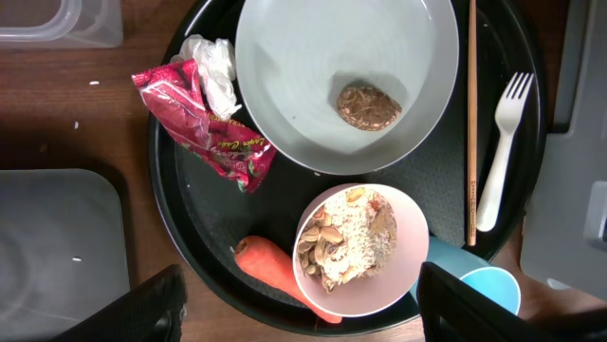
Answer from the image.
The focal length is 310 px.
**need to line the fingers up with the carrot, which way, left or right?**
Left.

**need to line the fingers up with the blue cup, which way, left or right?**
Right.

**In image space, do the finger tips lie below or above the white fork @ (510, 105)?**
Below.

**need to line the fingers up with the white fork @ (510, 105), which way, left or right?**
Right.

